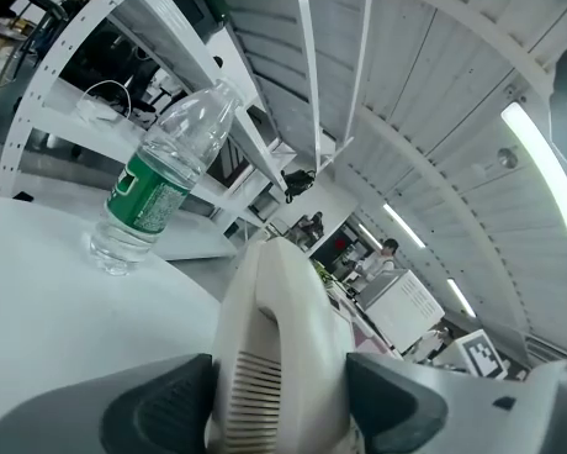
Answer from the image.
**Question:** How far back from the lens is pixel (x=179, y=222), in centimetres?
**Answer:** 150

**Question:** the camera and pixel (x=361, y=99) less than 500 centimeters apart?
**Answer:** yes

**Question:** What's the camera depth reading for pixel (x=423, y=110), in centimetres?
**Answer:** 185

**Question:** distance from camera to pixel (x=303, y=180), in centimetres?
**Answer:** 193

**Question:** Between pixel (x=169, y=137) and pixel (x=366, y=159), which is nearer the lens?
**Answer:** pixel (x=169, y=137)

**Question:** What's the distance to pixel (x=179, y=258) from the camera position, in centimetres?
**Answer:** 115

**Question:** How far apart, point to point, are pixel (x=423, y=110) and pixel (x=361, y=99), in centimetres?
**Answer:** 98

